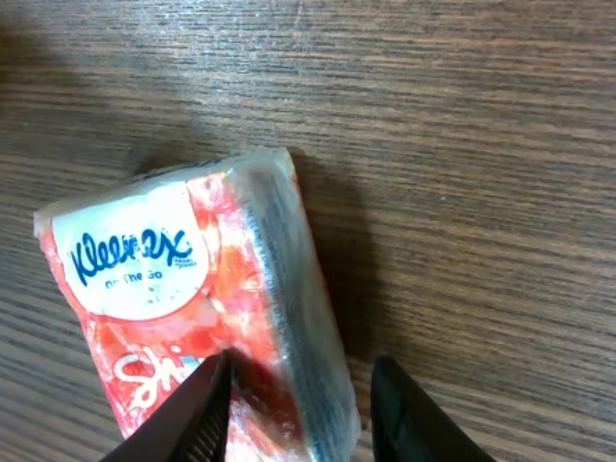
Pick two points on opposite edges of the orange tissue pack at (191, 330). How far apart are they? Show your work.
Real size ≈ 5.6 cm
Edges: (93, 358), (327, 294)
Size in the image = √((327 - 93)² + (358 - 294)²) = 243 px
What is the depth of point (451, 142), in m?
0.083
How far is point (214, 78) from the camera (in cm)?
9.8
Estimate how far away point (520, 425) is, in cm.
9.4
